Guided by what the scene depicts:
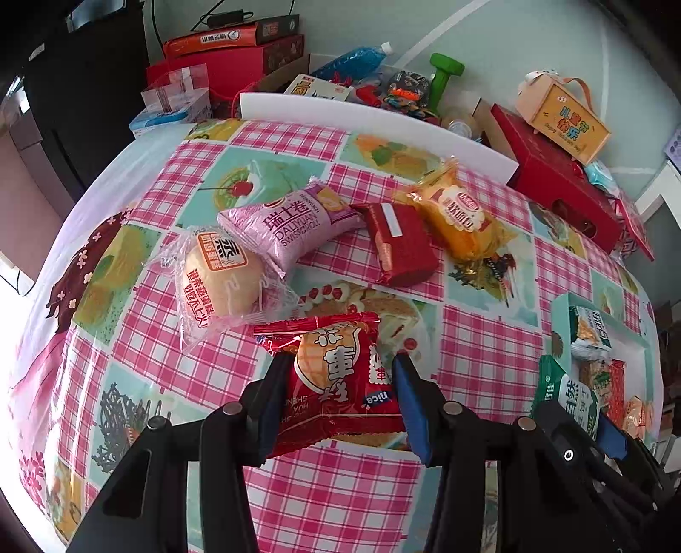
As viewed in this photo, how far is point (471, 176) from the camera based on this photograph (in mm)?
268

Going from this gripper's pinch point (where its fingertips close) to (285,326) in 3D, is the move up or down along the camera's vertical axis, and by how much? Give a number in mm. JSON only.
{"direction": "up", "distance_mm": 20}

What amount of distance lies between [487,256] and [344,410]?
181 mm

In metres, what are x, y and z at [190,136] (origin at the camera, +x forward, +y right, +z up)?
(0.245, -0.186, 0.196)

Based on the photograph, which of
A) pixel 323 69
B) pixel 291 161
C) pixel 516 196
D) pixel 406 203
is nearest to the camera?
pixel 406 203

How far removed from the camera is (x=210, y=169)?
0.744 feet

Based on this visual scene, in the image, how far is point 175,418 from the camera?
5.46 inches

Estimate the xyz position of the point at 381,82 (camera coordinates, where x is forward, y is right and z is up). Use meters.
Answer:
(0.396, 0.084, 0.425)

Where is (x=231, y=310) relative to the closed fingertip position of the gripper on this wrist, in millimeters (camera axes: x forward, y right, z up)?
(5, -59, 25)

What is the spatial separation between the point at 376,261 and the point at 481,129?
455 millimetres

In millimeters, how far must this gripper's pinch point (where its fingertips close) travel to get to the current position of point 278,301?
58

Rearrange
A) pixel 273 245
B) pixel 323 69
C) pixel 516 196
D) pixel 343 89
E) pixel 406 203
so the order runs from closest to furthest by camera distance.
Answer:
1. pixel 273 245
2. pixel 406 203
3. pixel 516 196
4. pixel 343 89
5. pixel 323 69

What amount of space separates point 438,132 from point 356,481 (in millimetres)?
372

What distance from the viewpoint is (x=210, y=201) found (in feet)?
0.699

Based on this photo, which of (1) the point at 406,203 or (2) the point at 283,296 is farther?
(1) the point at 406,203

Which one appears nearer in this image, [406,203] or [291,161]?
[406,203]

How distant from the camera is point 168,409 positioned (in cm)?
14.0

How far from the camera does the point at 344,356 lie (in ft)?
0.340

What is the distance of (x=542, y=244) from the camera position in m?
0.244

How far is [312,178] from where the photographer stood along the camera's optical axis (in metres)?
0.216

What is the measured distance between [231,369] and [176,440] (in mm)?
101

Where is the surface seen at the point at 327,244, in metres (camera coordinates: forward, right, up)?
(0.211, -0.010, 0.039)

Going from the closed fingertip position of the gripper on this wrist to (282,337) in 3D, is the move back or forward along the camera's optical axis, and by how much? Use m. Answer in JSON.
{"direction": "back", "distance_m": 0.020}

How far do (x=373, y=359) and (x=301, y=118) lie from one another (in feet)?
1.075

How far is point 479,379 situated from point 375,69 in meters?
0.570

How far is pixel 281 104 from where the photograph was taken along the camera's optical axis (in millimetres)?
279

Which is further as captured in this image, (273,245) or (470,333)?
(470,333)
